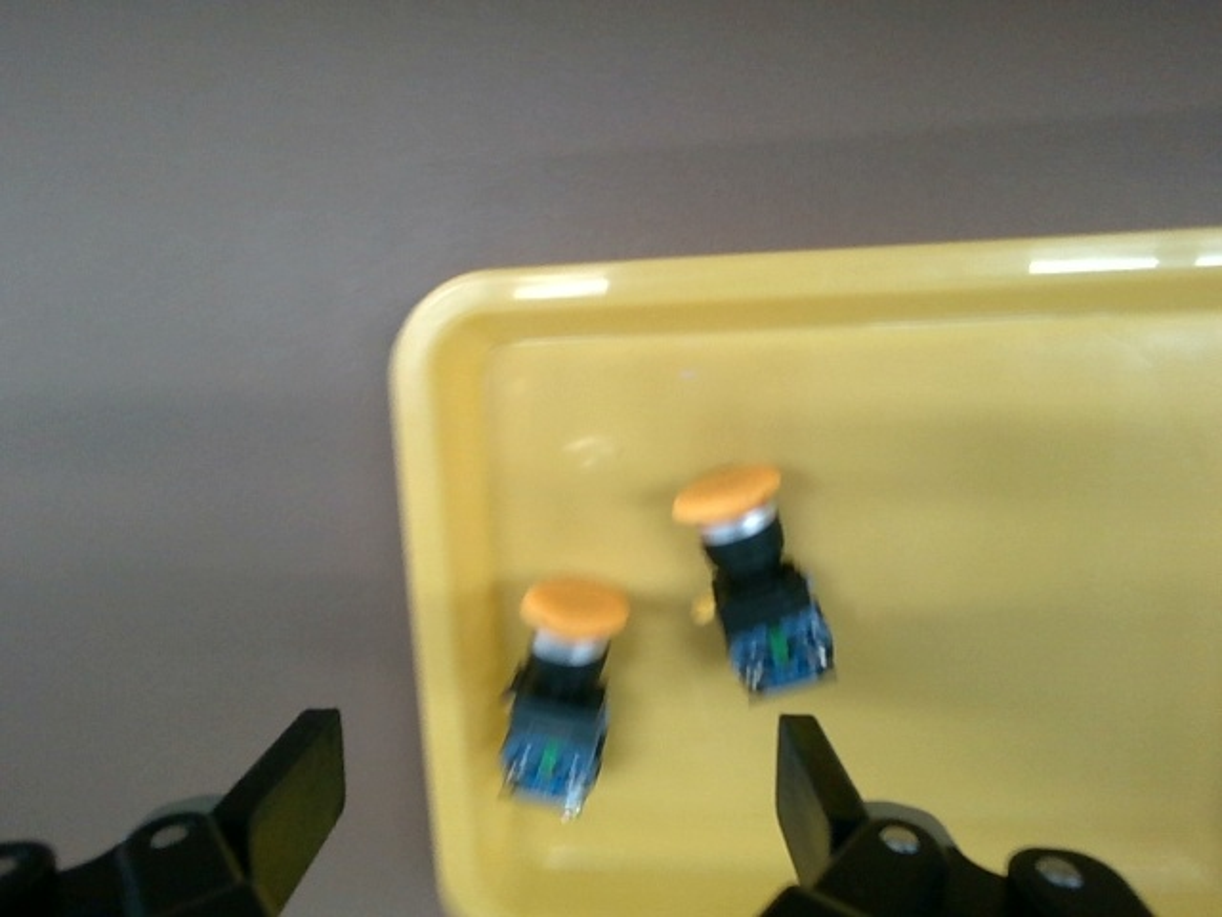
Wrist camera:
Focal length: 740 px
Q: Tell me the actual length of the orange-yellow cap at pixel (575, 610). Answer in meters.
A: Around 0.039 m, longest side.
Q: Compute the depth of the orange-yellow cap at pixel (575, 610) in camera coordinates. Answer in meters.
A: About 0.272 m.
